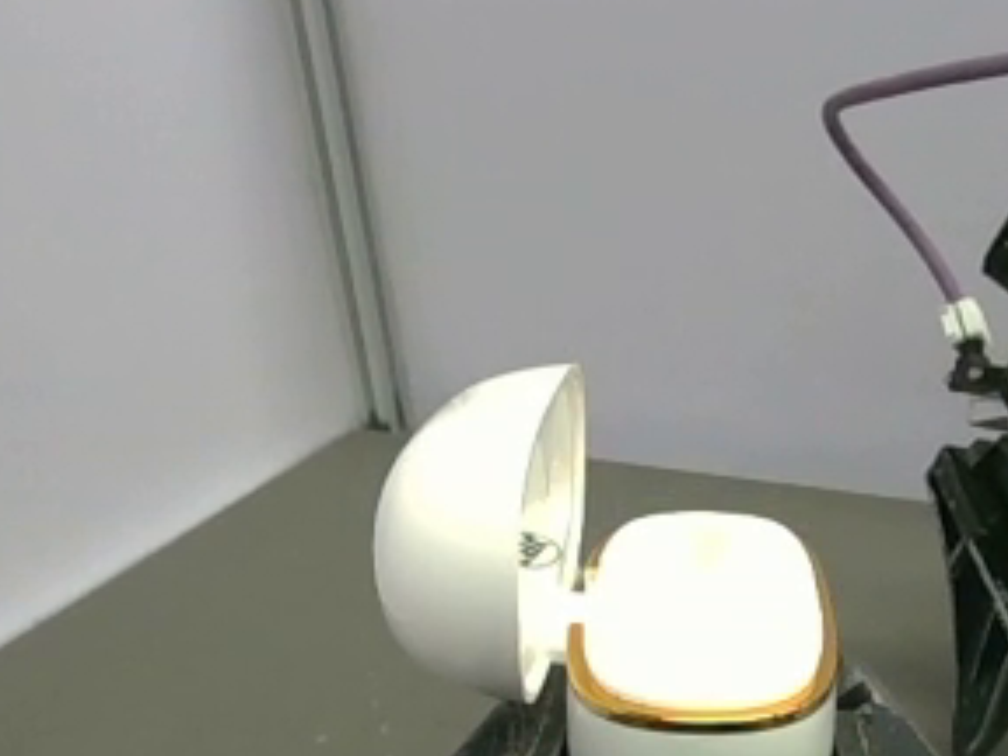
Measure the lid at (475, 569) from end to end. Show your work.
Actual span ~ 3.0 cm
Edge pixels: (468, 685), (488, 378)
Apparent span = sqrt((488 - 468)**2 + (685 - 378)**2) = 308 px
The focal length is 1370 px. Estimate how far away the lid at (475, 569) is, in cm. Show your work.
Distance = focal length * actual span / apparent span = 1370 * 3.0 / 308 = 13.3 cm
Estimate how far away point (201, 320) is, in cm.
87.5
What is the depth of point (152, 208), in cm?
82.8
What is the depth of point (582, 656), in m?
0.115
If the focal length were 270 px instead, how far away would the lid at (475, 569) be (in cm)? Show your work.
Distance = focal length * actual span / apparent span = 270 * 3.0 / 308 = 2.6 cm
